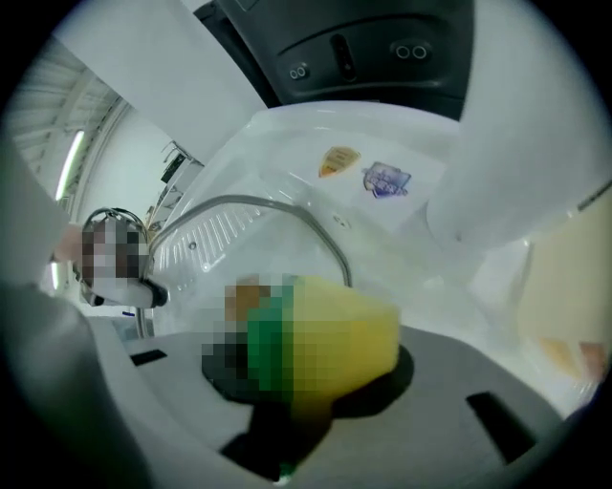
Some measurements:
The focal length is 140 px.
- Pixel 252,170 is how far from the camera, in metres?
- I'd estimate 0.292 metres.
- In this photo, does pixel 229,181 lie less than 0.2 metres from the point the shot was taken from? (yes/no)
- no
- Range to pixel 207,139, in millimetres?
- Its depth is about 279 millimetres.
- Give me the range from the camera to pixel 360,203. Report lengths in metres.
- Maybe 0.110 metres.
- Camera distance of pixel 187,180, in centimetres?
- The depth is 50.9 centimetres.
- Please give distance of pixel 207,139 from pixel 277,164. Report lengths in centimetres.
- About 27.7 centimetres, straight-line.
